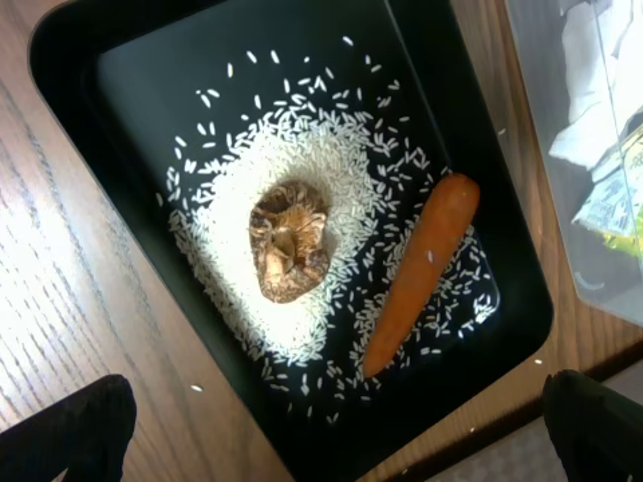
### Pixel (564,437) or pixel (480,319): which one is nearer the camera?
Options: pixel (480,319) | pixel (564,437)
pixel (564,437)

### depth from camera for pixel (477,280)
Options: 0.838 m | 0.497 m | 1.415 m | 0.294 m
0.294 m

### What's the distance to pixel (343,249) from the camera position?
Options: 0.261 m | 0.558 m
0.261 m

